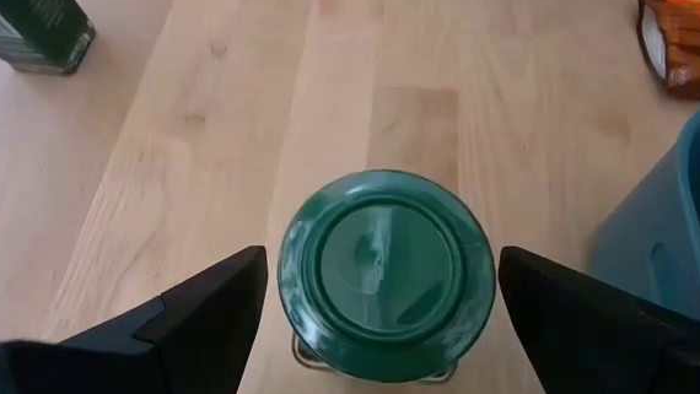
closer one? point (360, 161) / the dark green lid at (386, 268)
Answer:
the dark green lid at (386, 268)
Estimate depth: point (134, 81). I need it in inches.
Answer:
9.3 in
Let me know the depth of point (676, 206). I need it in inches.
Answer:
4.7 in
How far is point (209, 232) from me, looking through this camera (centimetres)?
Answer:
19.6 cm
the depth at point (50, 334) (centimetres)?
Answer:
17.7 cm
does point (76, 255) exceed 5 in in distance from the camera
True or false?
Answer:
true
